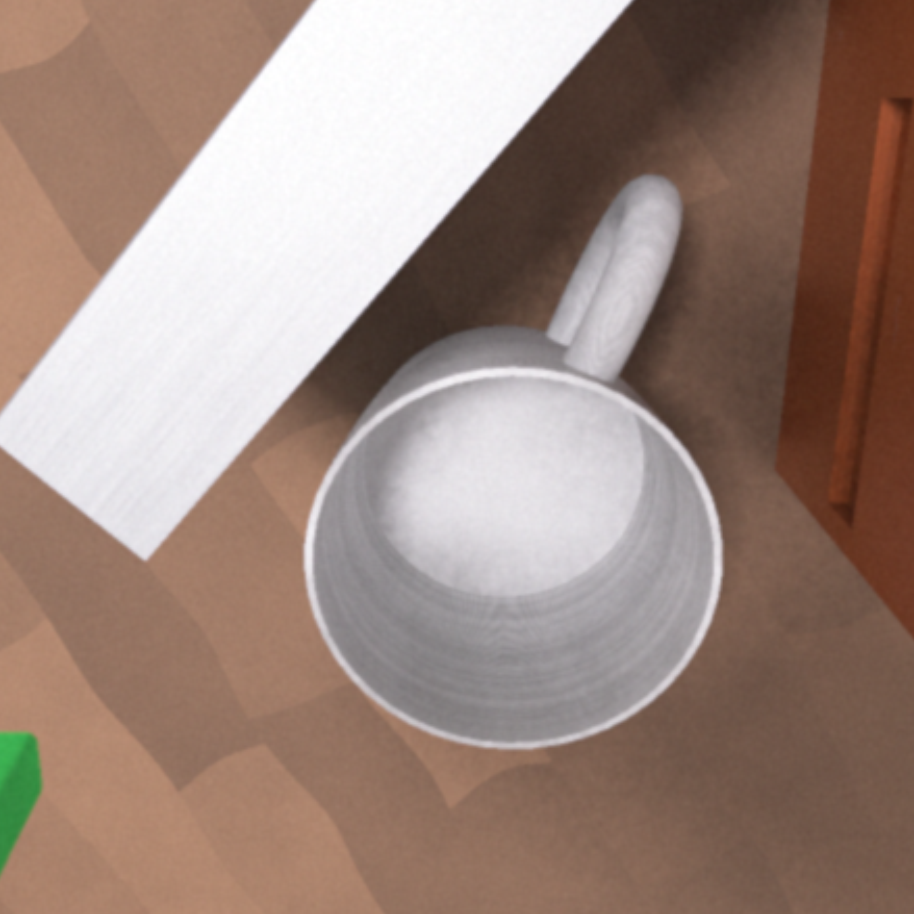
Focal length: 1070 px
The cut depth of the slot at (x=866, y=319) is 4 millimetres.
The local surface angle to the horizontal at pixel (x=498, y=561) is 0 deg.
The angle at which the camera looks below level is 72 deg.
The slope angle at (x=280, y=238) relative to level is 0 deg.
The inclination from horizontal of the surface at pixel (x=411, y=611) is 85 deg.
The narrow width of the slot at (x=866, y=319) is 14 millimetres.
